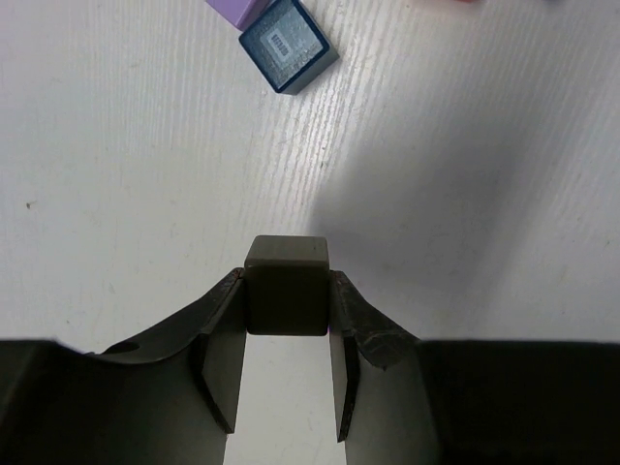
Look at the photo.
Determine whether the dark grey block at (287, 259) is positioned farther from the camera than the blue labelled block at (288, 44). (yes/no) No
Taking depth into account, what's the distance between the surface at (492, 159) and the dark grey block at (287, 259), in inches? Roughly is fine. Around 5 in.
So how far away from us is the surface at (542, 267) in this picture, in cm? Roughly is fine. It's roughly 19 cm from the lens.
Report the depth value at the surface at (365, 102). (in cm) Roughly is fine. 19 cm from the camera.
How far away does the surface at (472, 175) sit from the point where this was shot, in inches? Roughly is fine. Estimated at 7 in.
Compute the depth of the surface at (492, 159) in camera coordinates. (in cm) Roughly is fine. About 18 cm from the camera.
